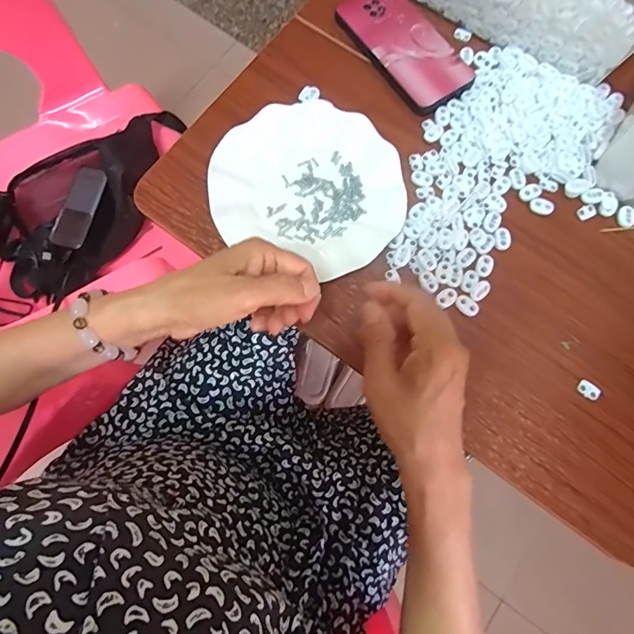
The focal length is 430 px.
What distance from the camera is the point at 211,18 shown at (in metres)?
1.095

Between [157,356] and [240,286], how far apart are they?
0.294 m

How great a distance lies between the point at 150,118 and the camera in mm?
649

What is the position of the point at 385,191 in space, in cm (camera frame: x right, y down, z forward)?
(6.8, -12.6, 42.9)

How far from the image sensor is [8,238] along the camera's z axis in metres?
0.632

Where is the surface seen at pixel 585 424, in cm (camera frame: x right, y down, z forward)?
(24.3, 9.7, 40.6)

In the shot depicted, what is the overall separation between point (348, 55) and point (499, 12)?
0.161 meters

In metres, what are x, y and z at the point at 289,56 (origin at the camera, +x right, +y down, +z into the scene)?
(-0.032, -0.293, 0.474)

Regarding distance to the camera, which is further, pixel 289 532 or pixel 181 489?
pixel 289 532

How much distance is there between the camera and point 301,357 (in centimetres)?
90.7

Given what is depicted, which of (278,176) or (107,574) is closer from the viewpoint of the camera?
(107,574)

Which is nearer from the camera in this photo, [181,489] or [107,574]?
[107,574]

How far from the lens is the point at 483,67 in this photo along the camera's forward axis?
0.471 metres

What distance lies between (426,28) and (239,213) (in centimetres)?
30.1

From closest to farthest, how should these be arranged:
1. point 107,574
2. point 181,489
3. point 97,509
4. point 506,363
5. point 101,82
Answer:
point 107,574 < point 97,509 < point 181,489 < point 506,363 < point 101,82

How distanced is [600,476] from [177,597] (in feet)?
1.201

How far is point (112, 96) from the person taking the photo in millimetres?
686

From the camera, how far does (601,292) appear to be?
42.8 centimetres

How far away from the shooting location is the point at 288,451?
1.600 feet

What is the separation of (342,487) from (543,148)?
42.1cm

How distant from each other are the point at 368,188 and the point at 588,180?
226mm

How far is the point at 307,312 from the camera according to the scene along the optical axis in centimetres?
31.4

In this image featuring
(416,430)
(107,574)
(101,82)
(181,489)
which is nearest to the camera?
(107,574)
